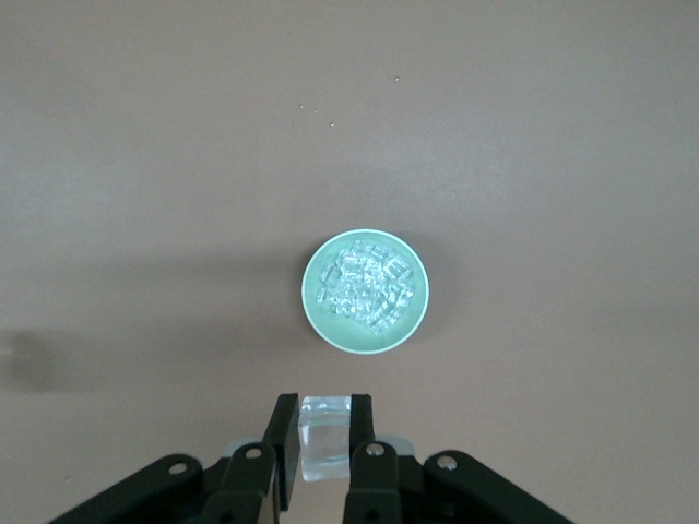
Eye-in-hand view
To fit around the bowl, the fingers should spread 13.6 cm.
The z-distance from the camera to the bowl is 47.8 cm.
